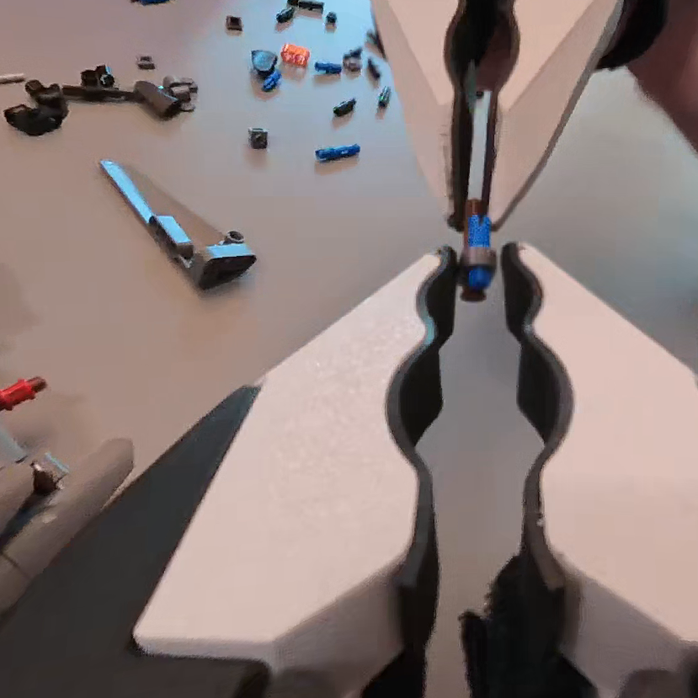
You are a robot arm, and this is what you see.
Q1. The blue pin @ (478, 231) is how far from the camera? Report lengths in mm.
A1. It's roughly 142 millimetres from the lens.

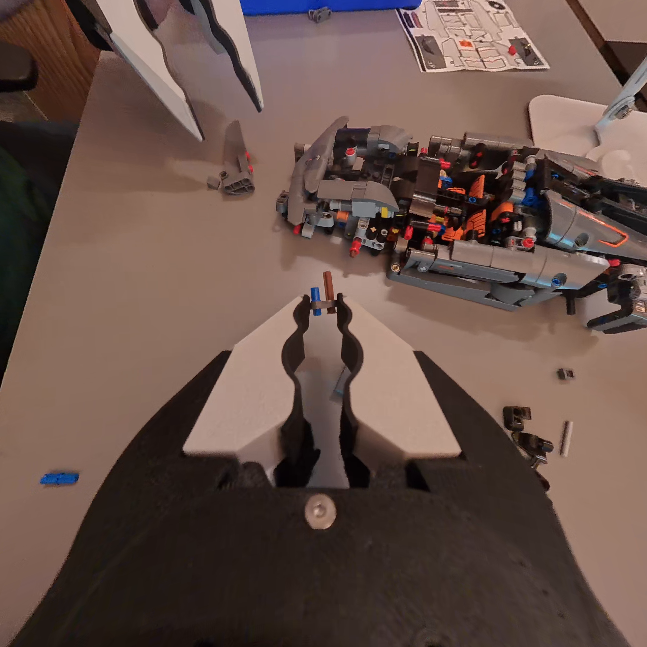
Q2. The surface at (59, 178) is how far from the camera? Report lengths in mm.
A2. It's roughly 262 millimetres from the lens.

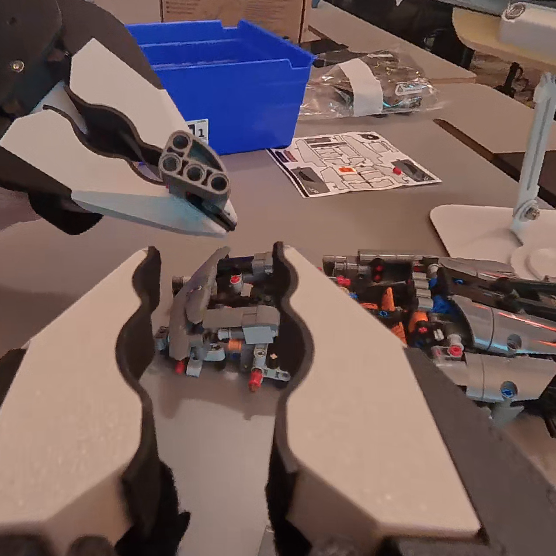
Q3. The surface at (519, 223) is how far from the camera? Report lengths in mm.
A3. It's roughly 462 millimetres from the lens.

